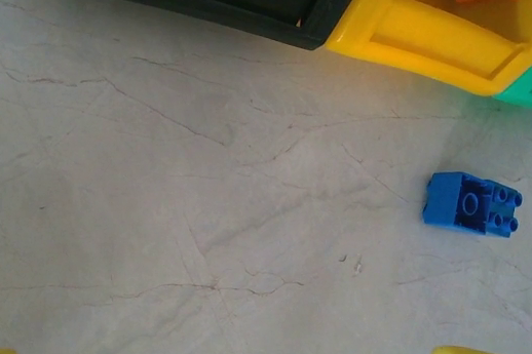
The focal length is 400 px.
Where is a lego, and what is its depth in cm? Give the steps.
Location: (464, 202)
Edge pixels: (468, 230), (478, 178)
Size in the image = √((478 - 468)² + (230 - 178)²) = 53 px
Real size ≈ 3.2 cm
Depth = focal length × real size / size in the image = 400 × 3.2 / 53 = 24.2 cm
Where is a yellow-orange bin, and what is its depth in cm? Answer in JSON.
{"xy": [476, 46], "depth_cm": 19.5}
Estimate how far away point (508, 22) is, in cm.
21.0
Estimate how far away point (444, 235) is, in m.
0.257
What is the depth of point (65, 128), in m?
0.160
